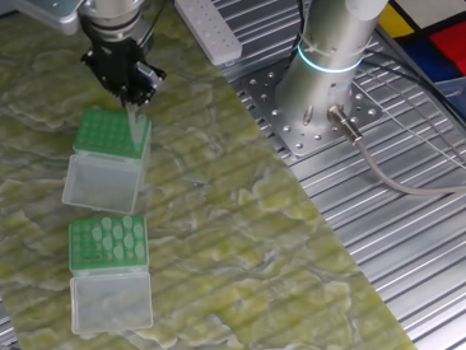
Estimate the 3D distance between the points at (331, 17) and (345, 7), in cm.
3.7
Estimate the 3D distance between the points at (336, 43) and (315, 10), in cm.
6.8
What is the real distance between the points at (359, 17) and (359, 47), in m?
0.09
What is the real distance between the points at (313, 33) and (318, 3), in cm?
5.6
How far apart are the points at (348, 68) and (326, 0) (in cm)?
15.4
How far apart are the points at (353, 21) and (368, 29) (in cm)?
5.2
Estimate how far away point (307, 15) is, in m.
1.04
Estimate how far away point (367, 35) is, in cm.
101.6
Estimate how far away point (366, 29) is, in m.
1.00
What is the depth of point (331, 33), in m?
1.00
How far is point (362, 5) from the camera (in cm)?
93.1
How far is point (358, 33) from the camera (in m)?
1.00
